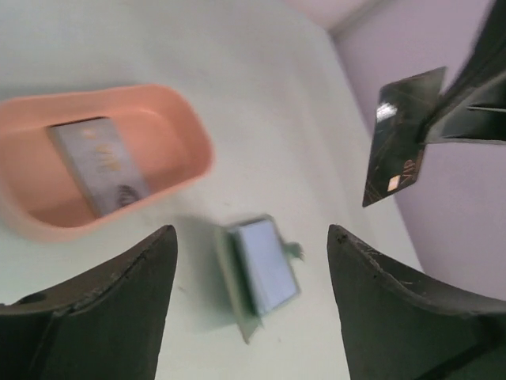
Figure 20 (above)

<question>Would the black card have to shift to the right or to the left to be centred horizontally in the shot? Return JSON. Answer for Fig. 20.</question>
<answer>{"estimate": "left"}</answer>
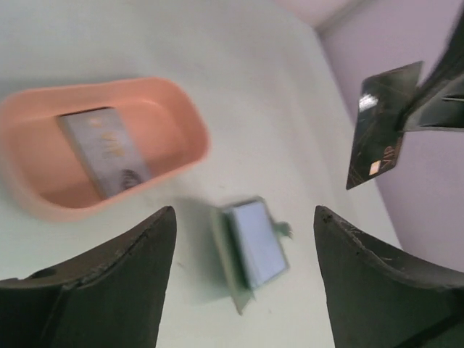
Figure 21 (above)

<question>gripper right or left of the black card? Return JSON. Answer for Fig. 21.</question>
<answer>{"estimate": "left"}</answer>
